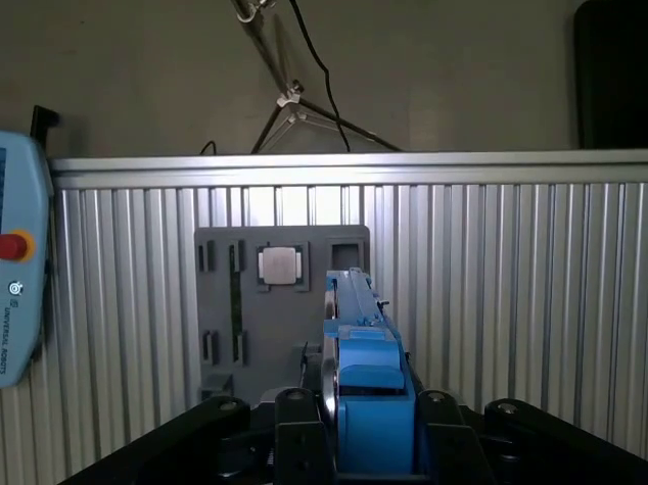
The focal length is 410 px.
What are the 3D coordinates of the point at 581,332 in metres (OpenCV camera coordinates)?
(0.303, 0.106, 0.472)

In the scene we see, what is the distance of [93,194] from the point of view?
48.3cm

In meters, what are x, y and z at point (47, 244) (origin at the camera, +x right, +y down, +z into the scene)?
(-0.319, 0.002, 0.461)

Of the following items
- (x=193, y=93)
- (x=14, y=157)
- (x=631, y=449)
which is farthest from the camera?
(x=193, y=93)

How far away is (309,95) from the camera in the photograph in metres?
1.24

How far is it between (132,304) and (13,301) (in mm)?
125

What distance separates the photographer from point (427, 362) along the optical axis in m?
0.48

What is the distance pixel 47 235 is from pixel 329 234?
323 millimetres

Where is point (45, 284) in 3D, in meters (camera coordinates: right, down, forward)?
(-0.341, 0.051, 0.489)

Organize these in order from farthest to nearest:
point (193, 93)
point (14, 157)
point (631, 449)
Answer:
point (193, 93), point (631, 449), point (14, 157)

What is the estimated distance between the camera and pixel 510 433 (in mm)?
105

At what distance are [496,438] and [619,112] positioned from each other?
4.369ft

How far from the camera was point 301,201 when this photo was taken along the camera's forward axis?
1.560 feet

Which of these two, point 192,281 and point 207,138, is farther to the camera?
point 207,138

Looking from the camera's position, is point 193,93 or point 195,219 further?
point 193,93

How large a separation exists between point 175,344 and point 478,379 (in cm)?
36.7

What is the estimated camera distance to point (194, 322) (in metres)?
0.48

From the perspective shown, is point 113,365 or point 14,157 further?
point 113,365

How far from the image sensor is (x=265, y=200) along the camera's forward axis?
47.6cm

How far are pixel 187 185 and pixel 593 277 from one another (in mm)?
489

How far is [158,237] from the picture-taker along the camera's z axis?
0.48 meters

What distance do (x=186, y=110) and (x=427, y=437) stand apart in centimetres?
134.1

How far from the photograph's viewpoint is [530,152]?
46.5 centimetres
